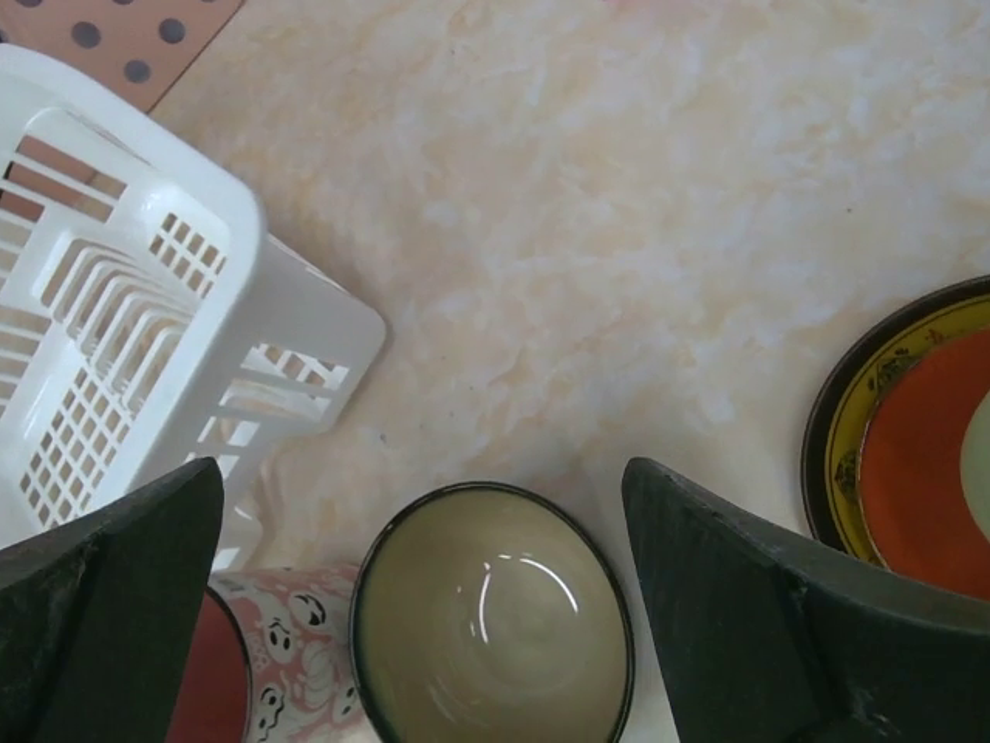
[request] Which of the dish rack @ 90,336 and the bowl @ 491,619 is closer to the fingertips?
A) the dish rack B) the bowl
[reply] B
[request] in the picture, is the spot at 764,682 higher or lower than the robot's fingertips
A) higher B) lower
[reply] B
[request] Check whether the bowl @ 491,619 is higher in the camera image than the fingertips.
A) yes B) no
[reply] B
